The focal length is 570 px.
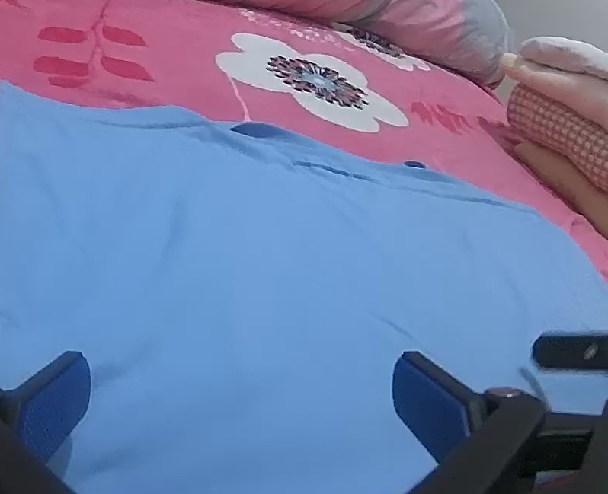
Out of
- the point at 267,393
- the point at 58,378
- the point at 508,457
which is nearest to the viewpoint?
the point at 508,457

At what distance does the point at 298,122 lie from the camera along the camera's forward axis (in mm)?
503

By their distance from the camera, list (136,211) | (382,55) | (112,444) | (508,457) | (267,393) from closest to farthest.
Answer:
(508,457)
(112,444)
(267,393)
(136,211)
(382,55)

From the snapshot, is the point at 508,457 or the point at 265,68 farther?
the point at 265,68

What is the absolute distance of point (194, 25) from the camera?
633 mm

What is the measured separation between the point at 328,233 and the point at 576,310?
0.197 meters

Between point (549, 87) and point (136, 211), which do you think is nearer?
point (136, 211)

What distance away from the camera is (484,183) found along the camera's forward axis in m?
0.594

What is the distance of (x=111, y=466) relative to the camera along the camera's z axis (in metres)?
0.161

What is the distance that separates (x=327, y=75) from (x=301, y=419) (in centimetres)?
55.4

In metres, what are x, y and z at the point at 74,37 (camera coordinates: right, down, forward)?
(-0.211, -0.196, 0.475)

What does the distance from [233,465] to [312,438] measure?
0.034 metres

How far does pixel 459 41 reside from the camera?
1104 mm

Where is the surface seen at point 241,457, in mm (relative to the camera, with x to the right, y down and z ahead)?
(-20, 71, 182)

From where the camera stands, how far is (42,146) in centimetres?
26.6

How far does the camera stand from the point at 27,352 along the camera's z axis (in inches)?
6.70

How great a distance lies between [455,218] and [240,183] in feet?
0.590

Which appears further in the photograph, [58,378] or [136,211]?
[136,211]

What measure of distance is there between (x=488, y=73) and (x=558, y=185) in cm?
56.8

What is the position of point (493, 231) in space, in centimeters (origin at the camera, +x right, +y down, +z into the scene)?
(14.9, -1.1, 43.1)

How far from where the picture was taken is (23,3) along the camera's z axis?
1.653 ft

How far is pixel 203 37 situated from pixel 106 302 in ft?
1.590

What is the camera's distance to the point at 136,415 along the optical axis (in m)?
0.178
